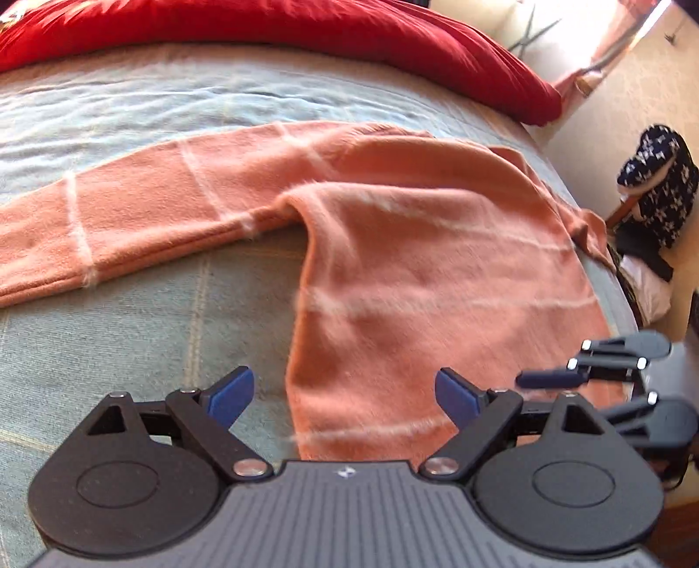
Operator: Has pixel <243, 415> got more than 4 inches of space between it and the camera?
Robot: Yes.
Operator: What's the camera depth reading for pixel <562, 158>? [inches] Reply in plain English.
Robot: That's 57.5 inches.
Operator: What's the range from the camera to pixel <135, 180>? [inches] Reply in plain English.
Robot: About 8.7 inches from the camera.
